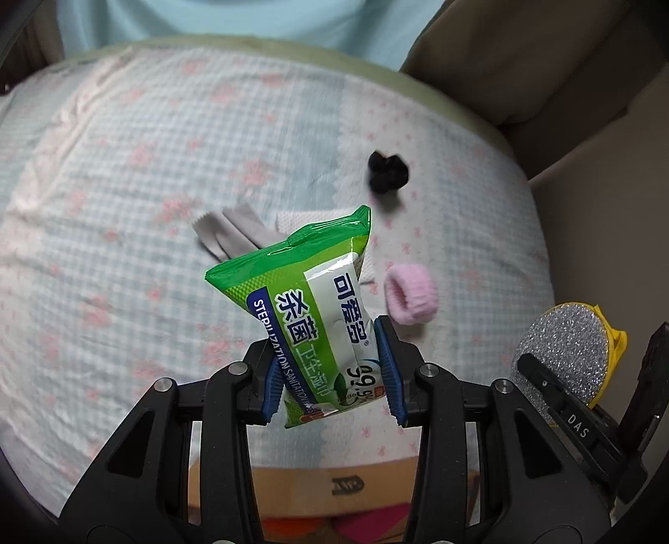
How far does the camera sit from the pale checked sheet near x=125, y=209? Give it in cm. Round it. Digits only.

24

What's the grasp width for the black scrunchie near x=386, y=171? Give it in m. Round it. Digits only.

0.06

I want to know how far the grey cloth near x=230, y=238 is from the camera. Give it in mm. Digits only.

265

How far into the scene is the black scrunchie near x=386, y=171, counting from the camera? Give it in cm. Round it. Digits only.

32

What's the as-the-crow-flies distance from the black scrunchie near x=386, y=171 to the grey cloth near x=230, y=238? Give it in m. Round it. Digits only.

0.21

